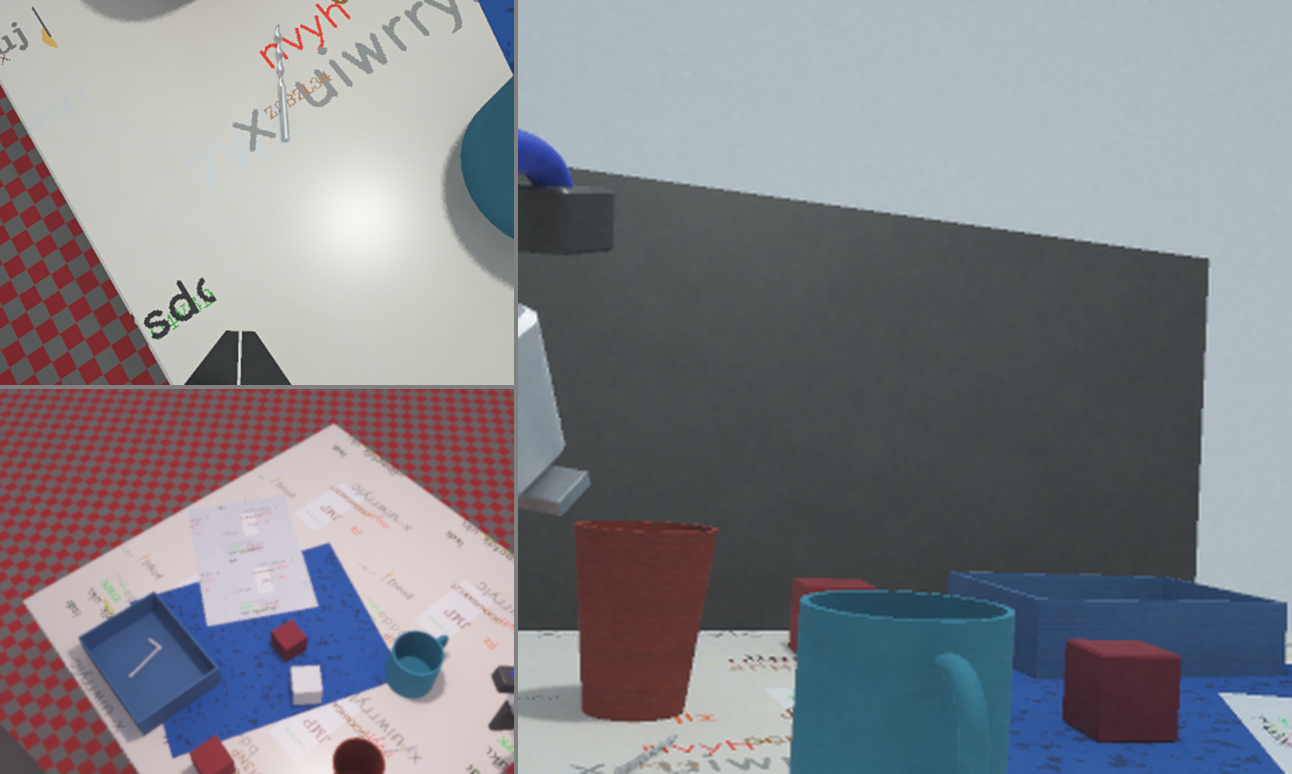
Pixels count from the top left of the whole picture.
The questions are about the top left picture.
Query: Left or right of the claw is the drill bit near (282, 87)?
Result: Right.
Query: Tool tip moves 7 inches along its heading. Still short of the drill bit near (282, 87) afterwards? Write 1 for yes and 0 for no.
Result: 0
